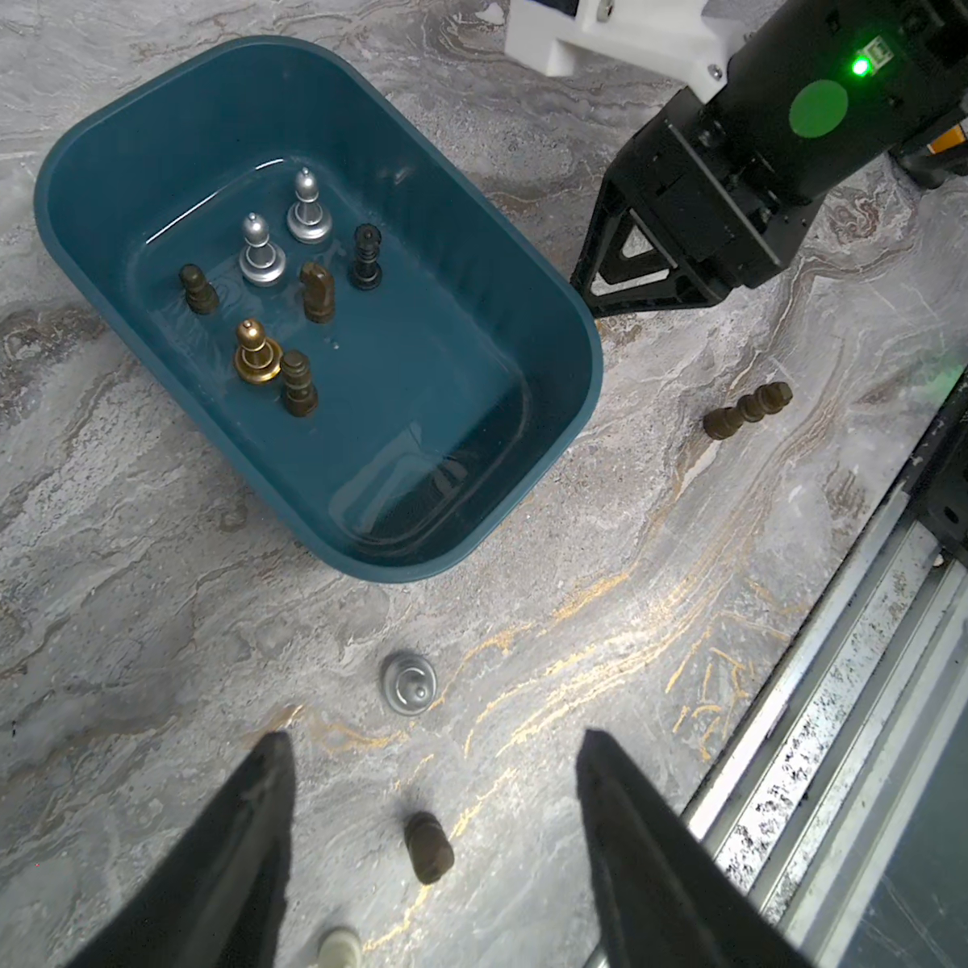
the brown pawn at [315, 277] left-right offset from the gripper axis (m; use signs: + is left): 0.061
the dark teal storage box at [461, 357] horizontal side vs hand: right
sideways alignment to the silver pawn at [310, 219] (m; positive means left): 0.072
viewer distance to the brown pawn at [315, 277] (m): 0.262
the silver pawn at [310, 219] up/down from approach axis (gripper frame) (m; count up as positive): 0.063
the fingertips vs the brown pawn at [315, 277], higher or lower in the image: lower
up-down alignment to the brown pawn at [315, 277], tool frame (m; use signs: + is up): 0.042
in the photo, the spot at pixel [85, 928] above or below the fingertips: below
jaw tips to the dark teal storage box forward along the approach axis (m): 0.231
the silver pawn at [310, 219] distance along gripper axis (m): 0.257
